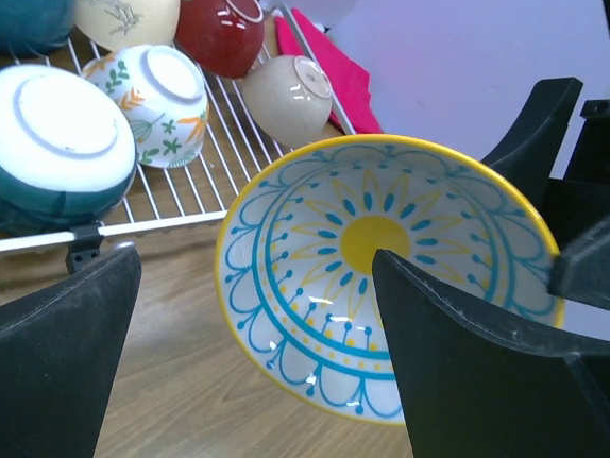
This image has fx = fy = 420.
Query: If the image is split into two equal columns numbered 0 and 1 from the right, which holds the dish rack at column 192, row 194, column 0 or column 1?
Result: column 1
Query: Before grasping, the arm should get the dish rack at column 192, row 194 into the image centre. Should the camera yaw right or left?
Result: left
